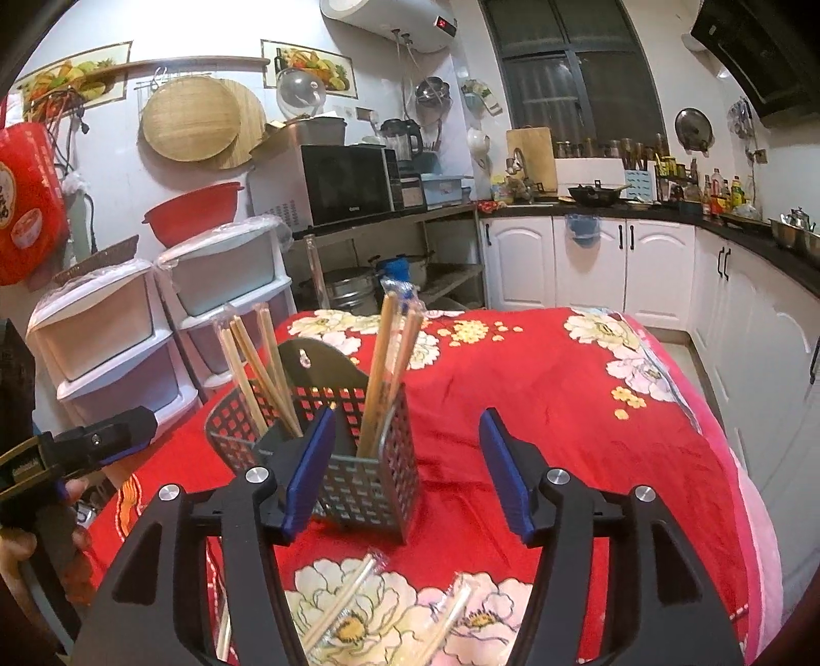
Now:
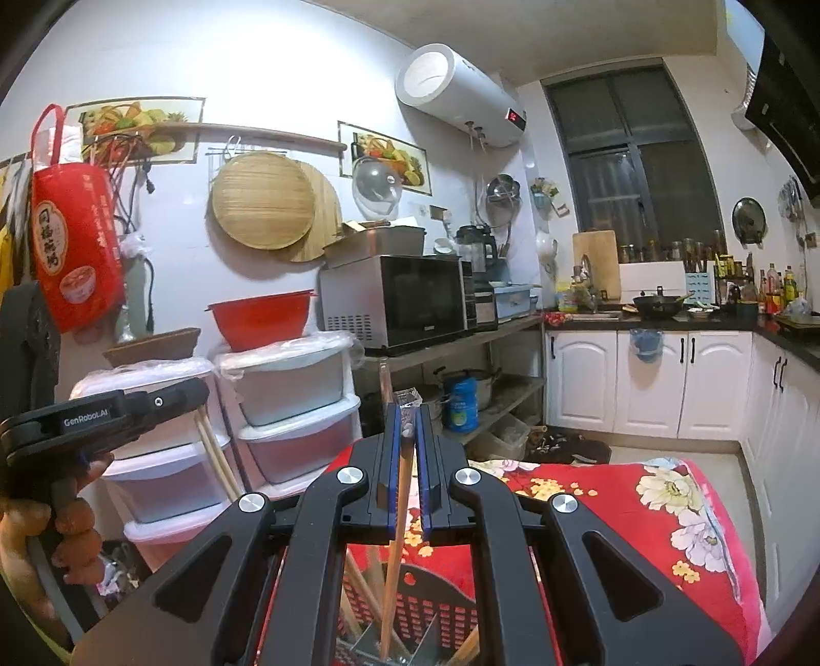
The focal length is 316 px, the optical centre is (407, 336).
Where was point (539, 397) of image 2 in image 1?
[479, 284]
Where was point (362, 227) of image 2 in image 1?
[283, 124]
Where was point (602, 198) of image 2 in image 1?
[538, 99]
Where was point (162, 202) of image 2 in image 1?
[96, 139]
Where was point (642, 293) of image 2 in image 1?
[579, 186]
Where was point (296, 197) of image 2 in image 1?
[222, 111]
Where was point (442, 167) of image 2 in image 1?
[368, 74]
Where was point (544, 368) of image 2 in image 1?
[481, 255]
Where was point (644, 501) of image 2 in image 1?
[574, 336]
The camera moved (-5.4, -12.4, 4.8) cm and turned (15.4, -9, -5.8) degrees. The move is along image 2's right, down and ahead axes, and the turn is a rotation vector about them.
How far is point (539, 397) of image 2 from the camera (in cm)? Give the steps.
In image 1: (479, 284)
Lens distortion: too large to triangulate
Estimated depth ≈ 169.9 cm
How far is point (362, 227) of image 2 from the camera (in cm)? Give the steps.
In image 1: (283, 124)
Lens distortion: too large to triangulate
Estimated depth ≈ 90.2 cm
